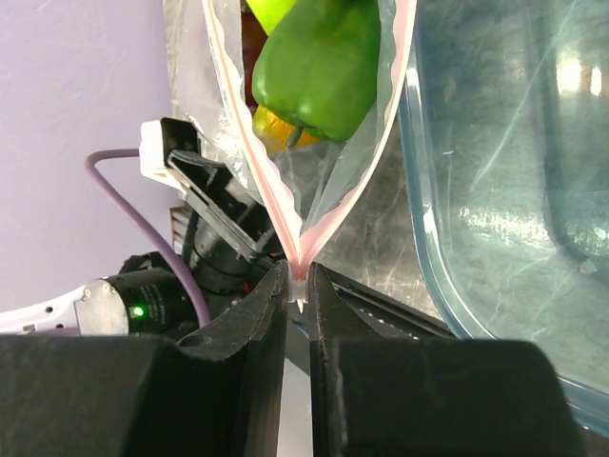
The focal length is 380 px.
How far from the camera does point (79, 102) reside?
62.7 centimetres

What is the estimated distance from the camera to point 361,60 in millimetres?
213

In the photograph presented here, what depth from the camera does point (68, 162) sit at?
2.091ft

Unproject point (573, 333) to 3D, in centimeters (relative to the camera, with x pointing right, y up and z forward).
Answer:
(15.4, -6.3, 21.7)

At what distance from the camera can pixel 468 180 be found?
254 millimetres

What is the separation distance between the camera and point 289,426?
0.50 m

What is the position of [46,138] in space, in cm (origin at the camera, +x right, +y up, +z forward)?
(-43.9, 14.5, 61.1)

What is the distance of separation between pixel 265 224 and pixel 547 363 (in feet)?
0.74

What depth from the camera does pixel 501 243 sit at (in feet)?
0.80

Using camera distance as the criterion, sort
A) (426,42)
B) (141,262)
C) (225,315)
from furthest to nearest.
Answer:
(141,262), (426,42), (225,315)

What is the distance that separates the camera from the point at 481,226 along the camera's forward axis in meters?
0.25

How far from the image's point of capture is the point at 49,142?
2.015 feet

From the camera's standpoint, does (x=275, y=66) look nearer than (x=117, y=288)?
Yes

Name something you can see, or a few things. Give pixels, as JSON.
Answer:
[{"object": "pink zipper", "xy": [269, 184]}]

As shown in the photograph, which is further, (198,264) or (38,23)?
(38,23)

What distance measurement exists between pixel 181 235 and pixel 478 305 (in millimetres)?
618

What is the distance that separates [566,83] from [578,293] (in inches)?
4.63

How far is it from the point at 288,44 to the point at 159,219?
2.061 ft
